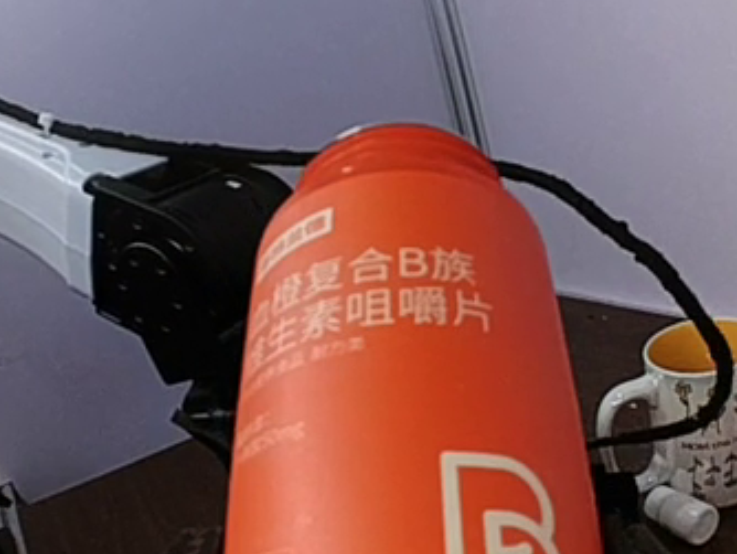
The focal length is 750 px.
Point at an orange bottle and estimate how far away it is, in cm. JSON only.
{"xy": [415, 552], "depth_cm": 7.1}
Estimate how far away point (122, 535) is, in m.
0.60
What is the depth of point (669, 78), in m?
0.77
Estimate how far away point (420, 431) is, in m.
0.08
